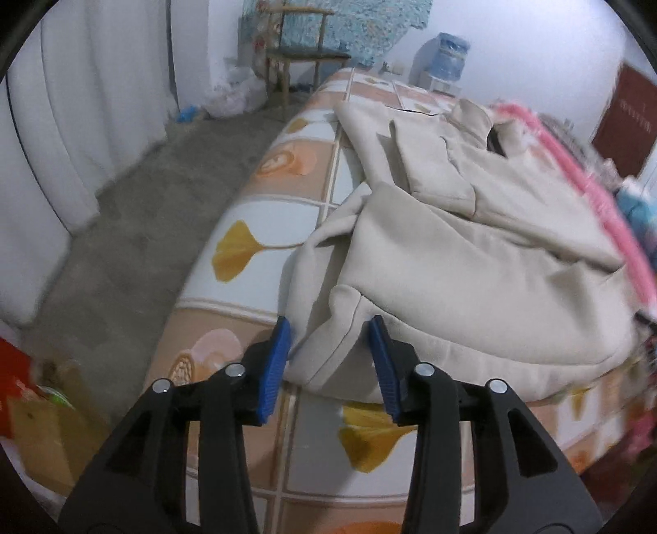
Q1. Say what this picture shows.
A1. A pair of black gripper jaws with blue tips is reaching toward a beige garment on a patterned cloth in a room.

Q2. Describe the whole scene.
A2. A beige garment lies on a surface covered with a checked, leaf-print cloth, with two black gripper jaws with blue tips in front of it. Behind it are a wooden chair, a large blue water bottle and a white wall. White curtains hang on the left over a grey floor, and a pink cloth runs along the right.

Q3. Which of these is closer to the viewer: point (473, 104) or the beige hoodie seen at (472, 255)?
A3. The beige hoodie seen at (472, 255).

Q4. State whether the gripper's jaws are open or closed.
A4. The jaws are open.

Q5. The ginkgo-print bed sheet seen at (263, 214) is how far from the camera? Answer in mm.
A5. Around 177 millimeters.

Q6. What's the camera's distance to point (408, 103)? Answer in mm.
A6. Around 389 millimeters.

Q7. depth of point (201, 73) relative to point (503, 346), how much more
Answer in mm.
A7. Around 976 millimeters.

